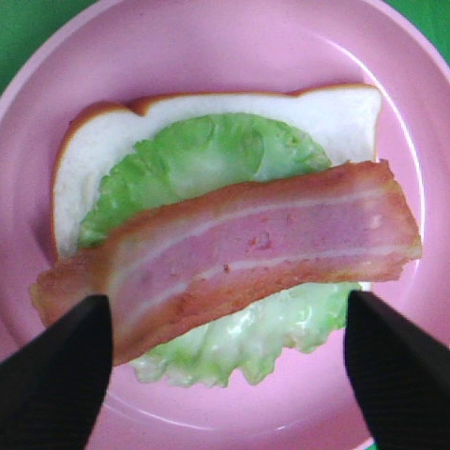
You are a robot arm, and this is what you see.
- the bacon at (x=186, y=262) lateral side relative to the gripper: left
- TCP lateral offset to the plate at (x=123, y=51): left 0.037 meters
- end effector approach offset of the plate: 0.077 meters
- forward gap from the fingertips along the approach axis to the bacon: 0.049 meters
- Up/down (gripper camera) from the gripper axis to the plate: up
